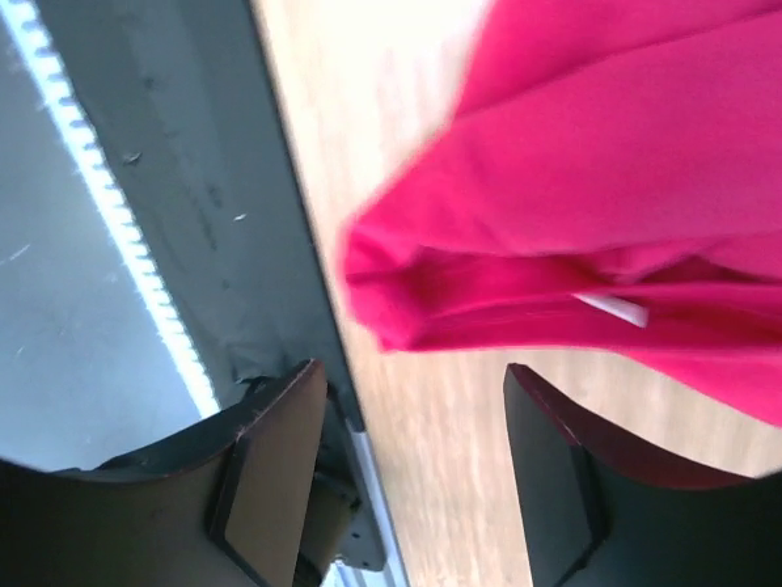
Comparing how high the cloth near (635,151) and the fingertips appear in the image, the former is higher.
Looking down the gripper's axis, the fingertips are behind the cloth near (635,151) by 6.0 cm.
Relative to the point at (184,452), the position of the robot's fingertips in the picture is higher.
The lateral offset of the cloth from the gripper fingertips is 7.0 cm to the right.
